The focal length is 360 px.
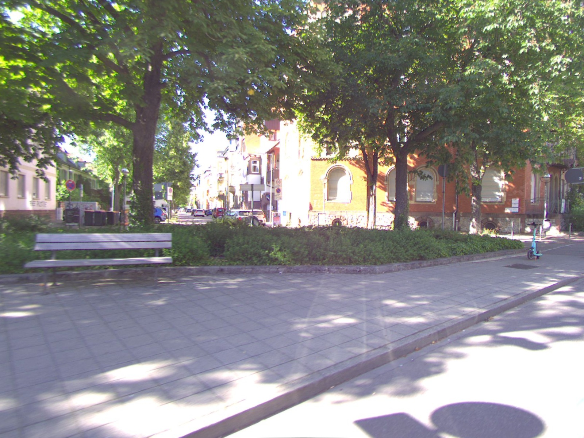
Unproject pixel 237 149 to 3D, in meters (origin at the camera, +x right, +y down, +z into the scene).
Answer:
(-9.34, -11.47, 62.18)

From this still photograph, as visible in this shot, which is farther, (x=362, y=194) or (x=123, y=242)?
(x=362, y=194)

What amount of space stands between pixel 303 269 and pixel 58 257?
180 inches

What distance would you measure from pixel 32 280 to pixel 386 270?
21.7ft

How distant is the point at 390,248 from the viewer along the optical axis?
869 centimetres

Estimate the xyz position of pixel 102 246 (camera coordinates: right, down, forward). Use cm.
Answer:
(-314, 44, 615)

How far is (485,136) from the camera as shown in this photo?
10036 mm

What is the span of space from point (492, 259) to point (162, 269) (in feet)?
31.5

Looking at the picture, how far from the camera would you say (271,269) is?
24.6ft

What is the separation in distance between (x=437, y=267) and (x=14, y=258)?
8.60m

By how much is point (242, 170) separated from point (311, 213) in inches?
1122

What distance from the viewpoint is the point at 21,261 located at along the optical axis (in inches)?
250

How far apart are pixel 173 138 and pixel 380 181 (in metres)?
23.4

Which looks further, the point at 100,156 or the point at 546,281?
the point at 100,156

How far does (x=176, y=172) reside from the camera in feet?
131

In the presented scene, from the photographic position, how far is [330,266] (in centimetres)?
772

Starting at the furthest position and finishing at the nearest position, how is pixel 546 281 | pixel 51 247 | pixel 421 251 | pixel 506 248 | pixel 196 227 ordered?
1. pixel 506 248
2. pixel 196 227
3. pixel 421 251
4. pixel 546 281
5. pixel 51 247

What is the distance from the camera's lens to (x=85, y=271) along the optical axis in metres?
6.46

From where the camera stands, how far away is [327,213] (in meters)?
27.2

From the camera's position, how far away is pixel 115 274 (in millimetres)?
6640

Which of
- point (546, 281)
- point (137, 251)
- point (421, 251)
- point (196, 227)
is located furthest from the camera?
point (196, 227)

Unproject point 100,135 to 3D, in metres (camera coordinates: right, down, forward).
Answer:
(-20.11, -8.47, 38.82)

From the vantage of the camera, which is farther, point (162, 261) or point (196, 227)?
point (196, 227)
